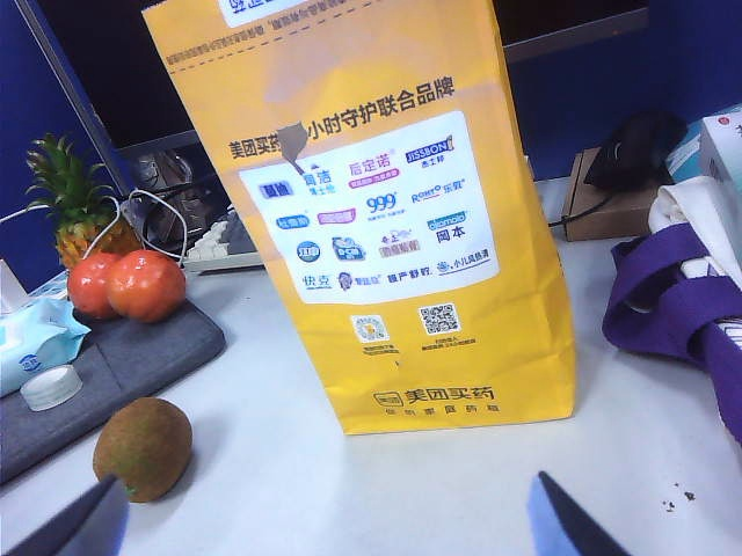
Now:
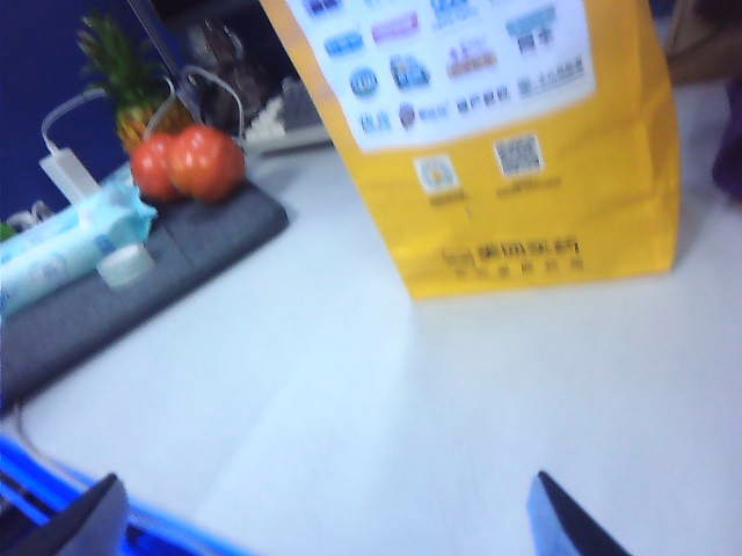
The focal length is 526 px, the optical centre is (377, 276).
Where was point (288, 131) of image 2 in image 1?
[230, 253]
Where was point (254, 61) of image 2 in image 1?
[202, 186]
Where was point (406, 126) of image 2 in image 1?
[344, 289]
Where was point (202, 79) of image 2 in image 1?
[148, 198]
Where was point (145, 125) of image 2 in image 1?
[87, 243]
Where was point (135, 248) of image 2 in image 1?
[63, 369]
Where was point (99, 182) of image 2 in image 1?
[30, 293]
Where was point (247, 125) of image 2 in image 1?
[190, 245]
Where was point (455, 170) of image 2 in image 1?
[386, 327]
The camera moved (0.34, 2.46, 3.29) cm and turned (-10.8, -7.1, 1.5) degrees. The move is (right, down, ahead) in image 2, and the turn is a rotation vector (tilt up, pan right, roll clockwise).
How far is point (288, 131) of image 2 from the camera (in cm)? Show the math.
Match in image 1: (230, 253)
Lens distortion: small
With the camera's turn undone = (230, 253) rotated by (10.8, 7.1, -1.5) degrees = (294, 157)
Parallax in y = 157 - 131 = 26 px
Pixels from centre = 157 - 276 = -119 px
Depth = (focal length × move down - pixels from centre × move ahead) / parallax = (526 × 2.46 - (-119) × 3.29) / 26 = (1293.96 - (-391.51)) / 26 = 1685.47 / 26 = 64.8 cm
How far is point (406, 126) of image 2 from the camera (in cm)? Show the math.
Match in image 1: (344, 289)
Lens distortion: small
With the camera's turn undone = (344, 289) rotated by (10.8, 7.1, -1.5) degrees = (408, 189)
Parallax in y = 189 - 126 = 63 px
Pixels from centre = 189 - 276 = -87 px
Depth = (focal length × move down - pixels from centre × move ahead) / parallax = (526 × 2.46 - (-87) × 3.29) / 63 = (1293.96 - (-286.23)) / 63 = 1580.19 / 63 = 25.1 cm
